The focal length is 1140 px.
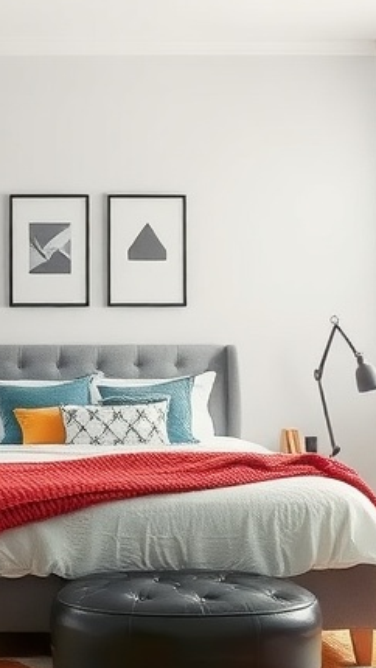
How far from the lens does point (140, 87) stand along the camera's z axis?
252 inches

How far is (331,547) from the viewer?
364 centimetres

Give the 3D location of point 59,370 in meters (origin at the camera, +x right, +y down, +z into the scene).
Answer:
(-0.69, 0.20, 6.15)

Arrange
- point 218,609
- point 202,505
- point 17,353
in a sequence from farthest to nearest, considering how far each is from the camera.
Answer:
point 17,353 → point 202,505 → point 218,609

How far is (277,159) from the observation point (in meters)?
6.49

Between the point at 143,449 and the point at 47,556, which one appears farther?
the point at 143,449

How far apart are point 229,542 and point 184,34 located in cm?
353

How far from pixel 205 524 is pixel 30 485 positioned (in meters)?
0.58

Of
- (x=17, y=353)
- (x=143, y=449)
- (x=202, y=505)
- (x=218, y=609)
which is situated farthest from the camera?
(x=17, y=353)

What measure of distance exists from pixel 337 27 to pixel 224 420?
85.0 inches

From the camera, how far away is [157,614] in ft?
9.98

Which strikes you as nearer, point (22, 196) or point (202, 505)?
point (202, 505)

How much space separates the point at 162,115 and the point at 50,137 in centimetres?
63

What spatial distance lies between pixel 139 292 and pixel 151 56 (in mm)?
1301

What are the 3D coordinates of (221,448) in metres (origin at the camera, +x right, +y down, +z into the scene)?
(0.14, 0.50, 5.00)

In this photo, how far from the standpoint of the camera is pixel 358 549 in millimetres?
3634

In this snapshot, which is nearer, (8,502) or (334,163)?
(8,502)

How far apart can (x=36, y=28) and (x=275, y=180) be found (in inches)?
60.4

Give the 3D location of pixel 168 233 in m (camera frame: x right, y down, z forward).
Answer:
(-0.11, -0.54, 6.35)

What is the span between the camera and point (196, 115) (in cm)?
643

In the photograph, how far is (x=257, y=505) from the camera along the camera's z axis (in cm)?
365

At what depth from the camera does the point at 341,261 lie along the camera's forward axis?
650 cm

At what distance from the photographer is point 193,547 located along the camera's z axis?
3613 mm
